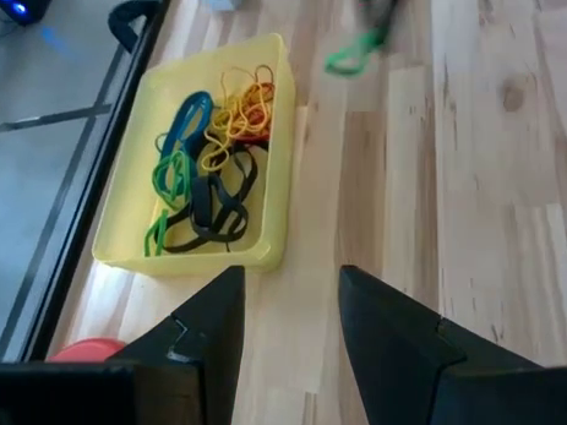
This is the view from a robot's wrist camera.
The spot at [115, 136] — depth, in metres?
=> 0.538
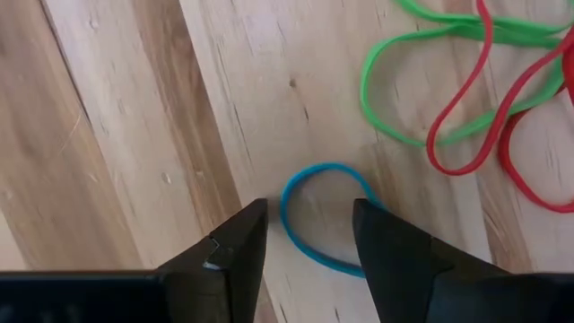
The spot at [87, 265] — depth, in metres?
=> 0.106
